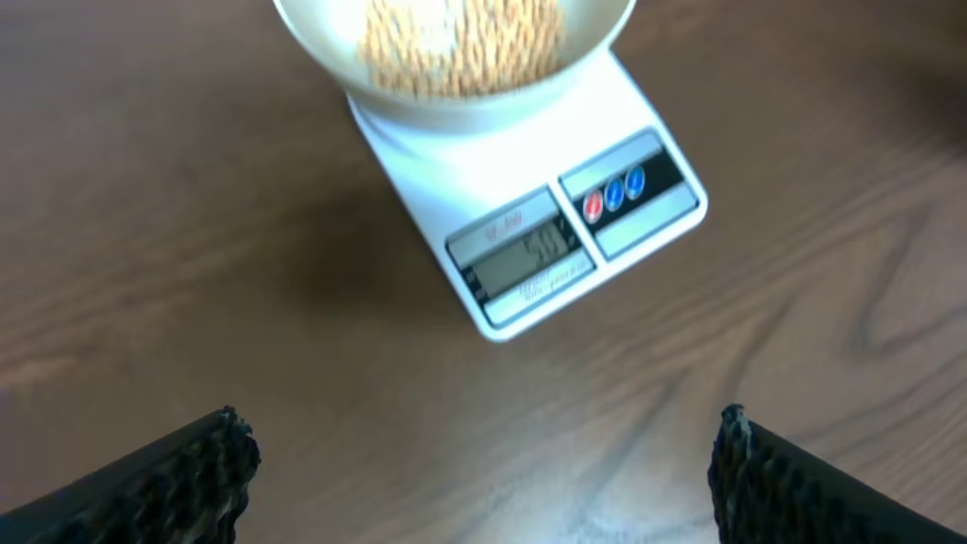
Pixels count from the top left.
Forward distance along the gripper's pointing direction, fingertips to the white scale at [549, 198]? Report lengths in cm. No need to be exact.
Answer:
Roughly 19cm
Forward distance along the gripper's pointing direction, fingertips to the bowl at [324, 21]? Report lengths in cm. No need to be exact.
Answer:
Roughly 20cm
What left-right and up-down translation of the end effector aligns it with the bowl, leaving depth alone? Report lengths in cm. No need to be exact.
Answer:
8cm left, then 8cm up
